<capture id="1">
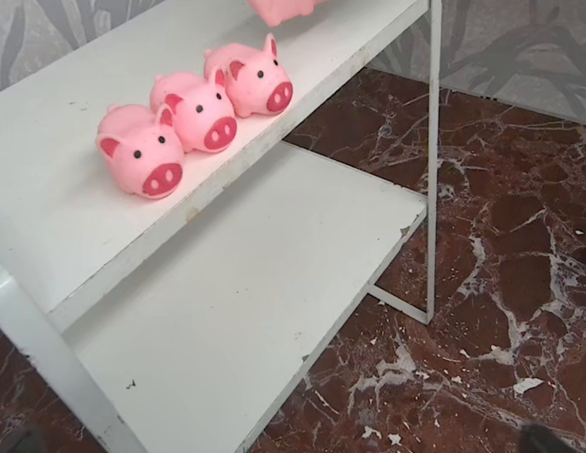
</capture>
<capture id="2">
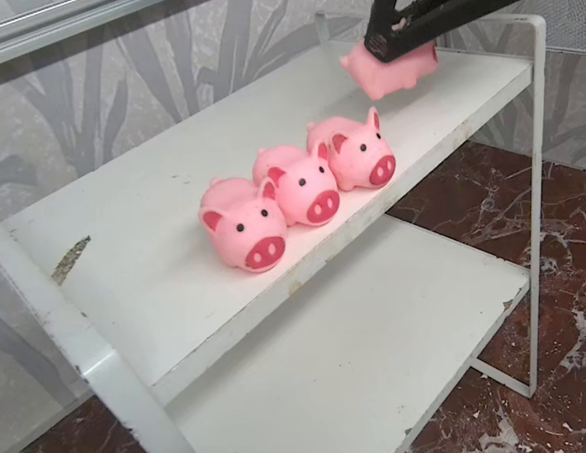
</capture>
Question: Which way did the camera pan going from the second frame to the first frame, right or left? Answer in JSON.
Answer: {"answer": "right"}

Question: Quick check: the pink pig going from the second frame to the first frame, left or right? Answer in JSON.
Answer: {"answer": "left"}

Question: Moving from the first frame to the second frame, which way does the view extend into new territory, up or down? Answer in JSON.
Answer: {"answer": "up"}

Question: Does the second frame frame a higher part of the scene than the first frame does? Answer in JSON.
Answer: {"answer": "yes"}

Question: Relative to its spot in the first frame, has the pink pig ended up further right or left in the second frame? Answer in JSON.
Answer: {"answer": "right"}

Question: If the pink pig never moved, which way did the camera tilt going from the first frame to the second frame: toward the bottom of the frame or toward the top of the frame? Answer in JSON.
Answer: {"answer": "toward the top of the frame"}

